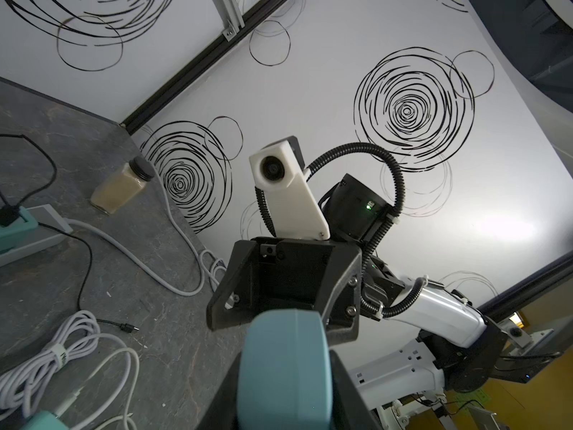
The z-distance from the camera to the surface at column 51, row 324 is 267 mm.
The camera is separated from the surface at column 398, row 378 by 408 mm.
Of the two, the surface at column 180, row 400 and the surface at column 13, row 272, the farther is the surface at column 180, row 400.
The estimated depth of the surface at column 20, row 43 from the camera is 408 mm.
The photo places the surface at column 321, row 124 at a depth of 693 mm.
